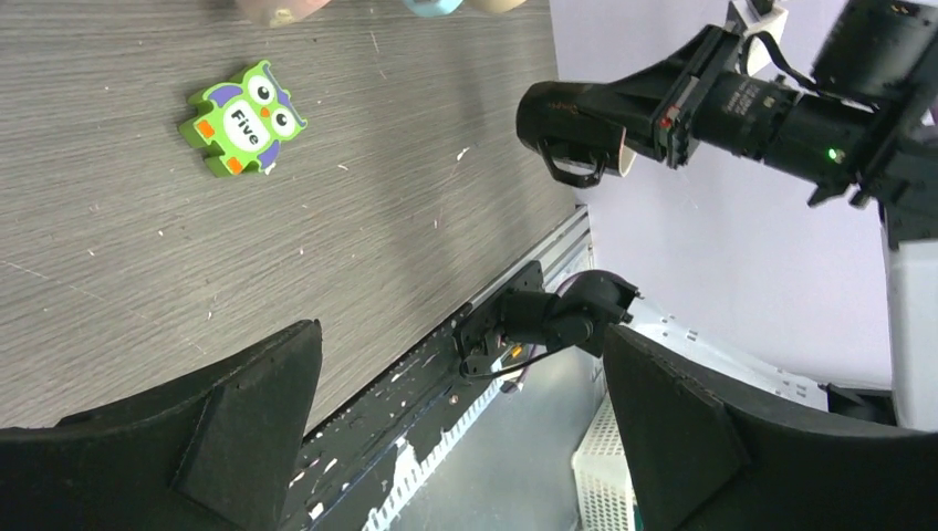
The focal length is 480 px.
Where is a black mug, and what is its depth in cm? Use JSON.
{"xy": [577, 141], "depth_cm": 43.7}
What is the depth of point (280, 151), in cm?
33.1
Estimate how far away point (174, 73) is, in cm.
27.2
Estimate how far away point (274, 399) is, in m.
0.111
